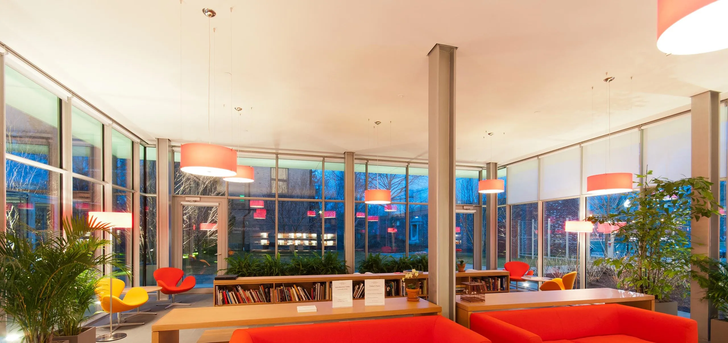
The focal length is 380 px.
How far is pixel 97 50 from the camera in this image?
4215 mm

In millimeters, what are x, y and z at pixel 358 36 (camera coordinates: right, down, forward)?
(-60, -1393, 3928)

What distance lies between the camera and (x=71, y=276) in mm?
3887

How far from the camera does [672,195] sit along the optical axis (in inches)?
211

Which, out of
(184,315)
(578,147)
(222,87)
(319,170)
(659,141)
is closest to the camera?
(184,315)

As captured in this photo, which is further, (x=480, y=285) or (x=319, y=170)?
(x=319, y=170)

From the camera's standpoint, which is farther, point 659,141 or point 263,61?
point 659,141

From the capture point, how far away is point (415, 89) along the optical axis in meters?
5.46

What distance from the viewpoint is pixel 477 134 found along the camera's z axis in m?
8.19

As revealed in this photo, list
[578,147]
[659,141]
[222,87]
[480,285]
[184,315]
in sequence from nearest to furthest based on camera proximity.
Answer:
[184,315] → [480,285] → [222,87] → [659,141] → [578,147]

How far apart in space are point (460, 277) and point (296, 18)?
20.9 ft

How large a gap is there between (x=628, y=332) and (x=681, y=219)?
207cm

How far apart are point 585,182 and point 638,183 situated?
2.94m

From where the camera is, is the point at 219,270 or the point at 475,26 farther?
the point at 219,270

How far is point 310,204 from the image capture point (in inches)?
404

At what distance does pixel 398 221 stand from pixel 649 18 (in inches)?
321

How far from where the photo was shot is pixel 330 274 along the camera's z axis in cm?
813

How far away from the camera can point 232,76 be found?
16.4ft

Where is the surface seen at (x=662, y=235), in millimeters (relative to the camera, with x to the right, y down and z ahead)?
(4224, 906, 5406)

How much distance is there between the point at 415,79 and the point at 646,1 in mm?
2527

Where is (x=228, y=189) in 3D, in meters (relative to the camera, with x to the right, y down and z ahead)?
(-3.44, 0.45, 9.68)

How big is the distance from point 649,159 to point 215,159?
749 cm

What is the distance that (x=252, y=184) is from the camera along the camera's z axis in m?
9.94
